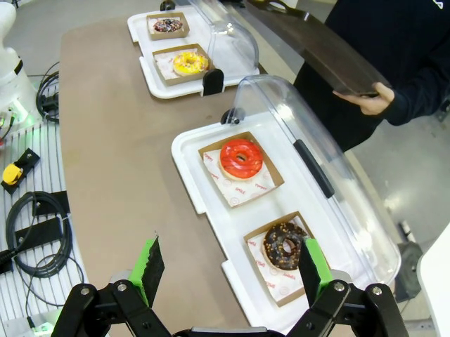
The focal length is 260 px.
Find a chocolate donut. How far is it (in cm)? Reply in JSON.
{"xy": [286, 234], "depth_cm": 45.3}
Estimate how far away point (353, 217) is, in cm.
31.5
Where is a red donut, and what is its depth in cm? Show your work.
Location: (241, 157)
Opposite edges: (220, 159), (262, 159)
Size in the image = 262 - 220 = 42 px
Physical size: about 8.7 cm
Depth = focal length * physical size / size in the image = 260 * 8.7 / 42 = 53.9 cm
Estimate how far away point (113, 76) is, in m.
0.621
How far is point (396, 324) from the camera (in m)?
0.063
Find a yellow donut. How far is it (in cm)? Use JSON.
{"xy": [188, 62], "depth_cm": 64.1}
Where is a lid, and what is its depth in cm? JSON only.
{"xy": [266, 96], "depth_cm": 40.8}
